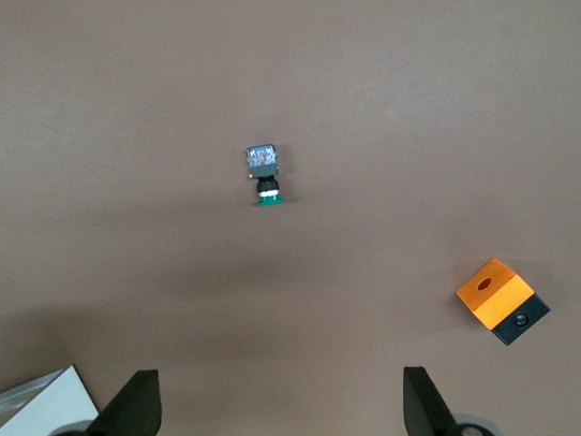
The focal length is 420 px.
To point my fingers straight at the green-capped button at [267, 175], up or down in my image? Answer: up
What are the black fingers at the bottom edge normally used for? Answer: Gripping objects
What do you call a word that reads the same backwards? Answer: A palindrome
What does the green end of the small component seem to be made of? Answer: Plastic
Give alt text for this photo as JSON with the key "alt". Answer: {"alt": "A small green-ended component and an orange and black block on a plain brownish-grey surface, with black gripper fingers at the bottom edge."}
